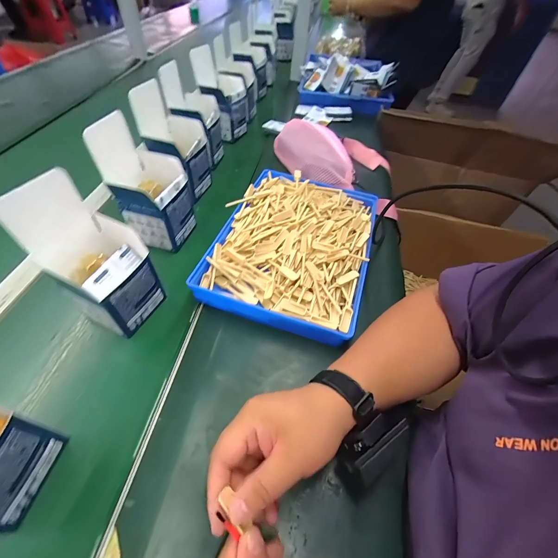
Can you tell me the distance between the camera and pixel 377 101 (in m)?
0.827

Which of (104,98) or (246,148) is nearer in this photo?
(246,148)

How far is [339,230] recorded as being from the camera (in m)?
0.472

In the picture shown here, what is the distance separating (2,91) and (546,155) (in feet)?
5.191

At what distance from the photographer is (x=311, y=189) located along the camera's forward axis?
21.54 inches

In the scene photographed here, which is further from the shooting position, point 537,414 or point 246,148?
point 246,148

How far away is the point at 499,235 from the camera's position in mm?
890

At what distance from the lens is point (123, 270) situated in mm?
354

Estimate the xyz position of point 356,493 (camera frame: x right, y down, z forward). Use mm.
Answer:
(80, 223, 297)

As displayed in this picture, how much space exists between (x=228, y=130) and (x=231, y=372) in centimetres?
61.0

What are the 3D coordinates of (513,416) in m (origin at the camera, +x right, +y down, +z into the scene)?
(0.180, 0.106, 0.220)

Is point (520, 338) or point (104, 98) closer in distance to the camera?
point (520, 338)

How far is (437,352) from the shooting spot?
31.2 cm

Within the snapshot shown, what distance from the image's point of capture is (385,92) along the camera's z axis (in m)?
0.851

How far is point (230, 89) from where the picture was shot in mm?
721

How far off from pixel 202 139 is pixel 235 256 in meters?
0.270

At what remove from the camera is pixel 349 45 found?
4.002 feet

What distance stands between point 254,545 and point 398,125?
0.962 m

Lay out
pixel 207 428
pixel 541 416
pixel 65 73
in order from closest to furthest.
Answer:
pixel 541 416
pixel 207 428
pixel 65 73

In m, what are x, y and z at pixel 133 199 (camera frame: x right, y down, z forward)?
(-0.213, -0.115, 0.417)

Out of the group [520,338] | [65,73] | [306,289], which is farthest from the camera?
[65,73]

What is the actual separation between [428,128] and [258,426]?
2.976 feet

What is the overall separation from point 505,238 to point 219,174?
0.892m
